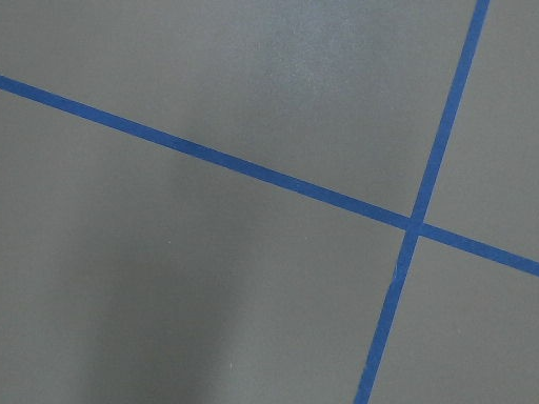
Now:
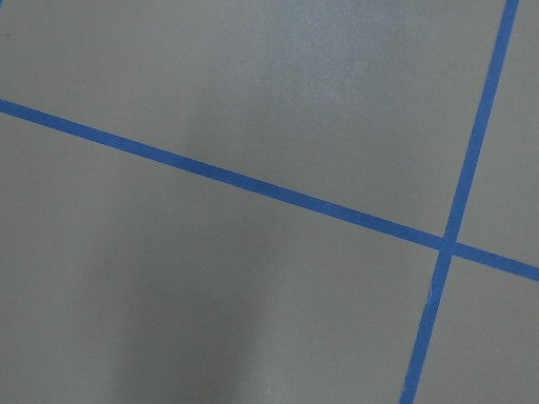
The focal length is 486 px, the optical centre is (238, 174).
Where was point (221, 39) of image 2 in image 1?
[196, 11]
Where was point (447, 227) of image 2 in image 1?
[415, 208]
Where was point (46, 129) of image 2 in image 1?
[13, 96]
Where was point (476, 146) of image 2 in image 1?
[446, 128]
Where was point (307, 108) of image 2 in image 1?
[280, 85]
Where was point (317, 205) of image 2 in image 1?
[286, 182]
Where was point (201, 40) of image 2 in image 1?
[175, 11]
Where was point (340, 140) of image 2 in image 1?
[312, 117]
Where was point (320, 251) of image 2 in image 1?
[288, 228]
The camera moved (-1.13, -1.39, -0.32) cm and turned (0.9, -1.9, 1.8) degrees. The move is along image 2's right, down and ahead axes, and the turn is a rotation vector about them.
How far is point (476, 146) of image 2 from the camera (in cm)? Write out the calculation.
Match in image 1: (446, 128)
Lens distortion: small
Without the rotation = (446, 128) rotated by (-0.9, 1.9, -1.8) degrees = (464, 128)
Disparity in y = 128 - 146 = -18 px
Pixels from centre = 128 - 174 = -46 px
Depth = (focal length × move down - pixels from centre × move ahead) / disparity = (486 × (-1.39) - (-46) × (-0.32)) / (-18) = (-675.54 - 14.72) / (-18) = -690.26 / (-18) = 38.3 cm
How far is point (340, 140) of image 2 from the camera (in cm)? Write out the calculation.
Match in image 1: (312, 117)
Lens distortion: small
Without the rotation = (312, 117) rotated by (-0.9, 1.9, -1.8) degrees = (327, 122)
Disparity in y = 122 - 140 = -18 px
Pixels from centre = 122 - 174 = -52 px
Depth = (focal length × move down - pixels from centre × move ahead) / disparity = (486 × (-1.39) - (-52) × (-0.32)) / (-18) = (-675.54 - 16.64) / (-18) = -692.18 / (-18) = 38.5 cm
